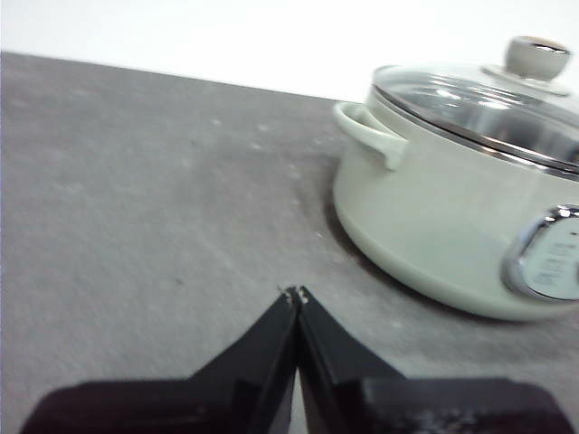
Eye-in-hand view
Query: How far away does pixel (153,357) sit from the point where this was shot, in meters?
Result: Roughly 0.24 meters.
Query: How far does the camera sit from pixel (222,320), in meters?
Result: Somewhere near 0.28 meters.
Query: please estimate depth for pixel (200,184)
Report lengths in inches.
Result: I'd estimate 17 inches.
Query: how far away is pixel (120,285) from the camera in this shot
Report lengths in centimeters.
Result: Its depth is about 29 centimeters.
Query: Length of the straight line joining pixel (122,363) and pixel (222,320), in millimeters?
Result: About 66 millimeters apart.
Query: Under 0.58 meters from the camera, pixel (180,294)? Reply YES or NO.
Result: YES
